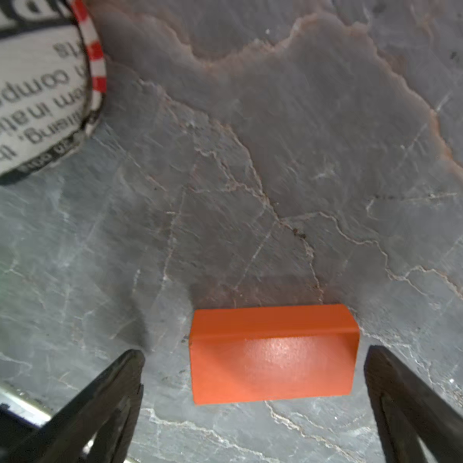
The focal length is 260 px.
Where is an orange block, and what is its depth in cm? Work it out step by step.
Position in the image: (264, 352)
Edge pixels: (190, 357), (357, 346)
Size in the image = √((357 - 190)² + (357 - 346)²) = 167 px
Real size ≈ 5.9 cm
Distance = focal length × real size / size in the image = 260 × 5.9 / 167 = 9.2 cm
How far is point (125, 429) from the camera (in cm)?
8.6
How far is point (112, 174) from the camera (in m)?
0.083
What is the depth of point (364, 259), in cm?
10.0
